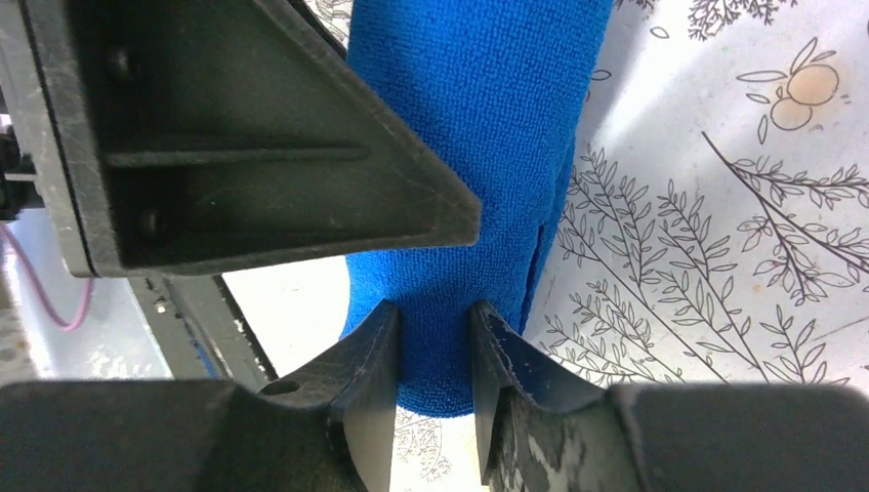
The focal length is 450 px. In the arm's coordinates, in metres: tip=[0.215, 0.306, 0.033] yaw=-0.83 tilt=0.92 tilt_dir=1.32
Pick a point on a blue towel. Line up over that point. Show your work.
Blue towel: pixel (478, 66)
Where the gripper would land: (484, 285)
Offset right in the image ≈ 0.024 m
Offset up in the image ≈ 0.069 m
Image right, in the arm's axes = (cos(yaw), sin(yaw)) = (cos(-0.83), sin(-0.83)) = (0.675, -0.738)
Image up, in the arm's axes = (-sin(yaw), cos(yaw)) = (0.738, 0.675)
Move = offset right * image right + offset up * image up = 0.024 * (0.675, -0.738) + 0.069 * (0.738, 0.675) = (0.067, 0.029) m
Target = tip + move = (0.215, 0.306) + (0.067, 0.029) = (0.282, 0.335) m
Length of the move = sqrt(0.067^2 + 0.029^2) = 0.073 m
Lined up before moving (within 0.02 m)? 0.073 >= 0.02, so no
